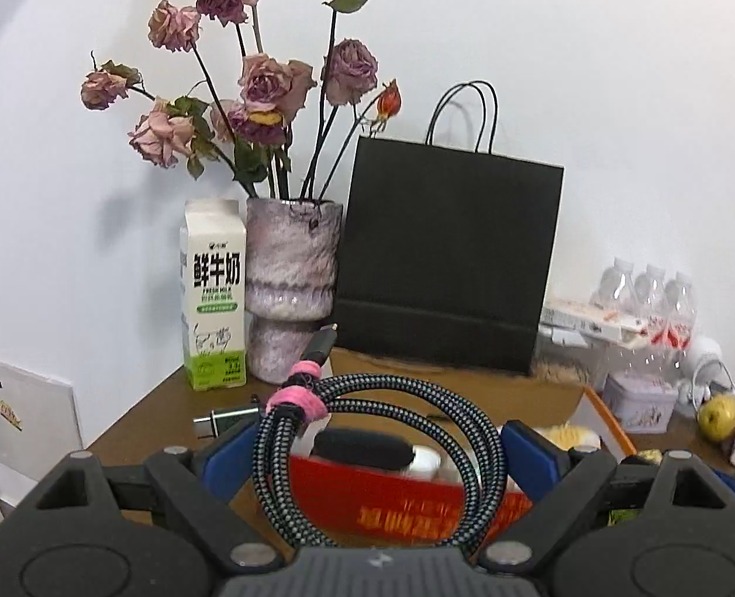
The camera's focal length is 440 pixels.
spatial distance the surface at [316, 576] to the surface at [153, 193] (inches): 28.0
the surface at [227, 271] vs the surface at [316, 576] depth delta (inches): 17.6
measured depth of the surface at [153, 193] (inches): 25.1
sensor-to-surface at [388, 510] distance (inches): 11.5
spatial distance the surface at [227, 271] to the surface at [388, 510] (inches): 13.1
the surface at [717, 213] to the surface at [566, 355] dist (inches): 15.4
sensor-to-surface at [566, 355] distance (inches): 20.8
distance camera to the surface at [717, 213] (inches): 21.4
